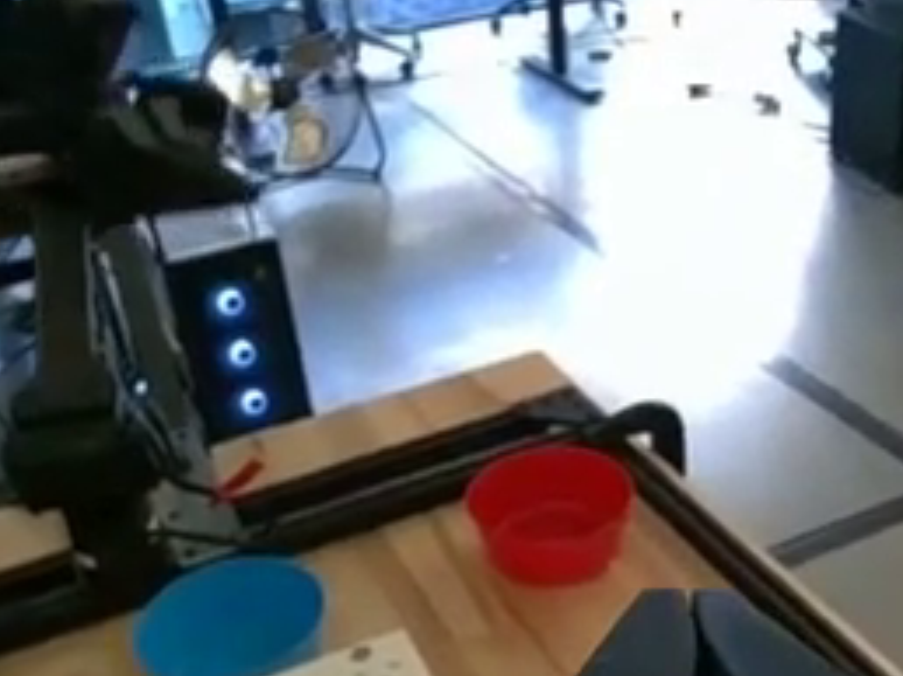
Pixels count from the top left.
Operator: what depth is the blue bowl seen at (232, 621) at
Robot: about 76 cm
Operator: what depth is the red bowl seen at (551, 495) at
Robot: about 85 cm
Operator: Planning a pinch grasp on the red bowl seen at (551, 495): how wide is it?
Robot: about 11 cm
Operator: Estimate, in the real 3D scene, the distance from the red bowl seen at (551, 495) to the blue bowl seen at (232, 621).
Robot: about 24 cm
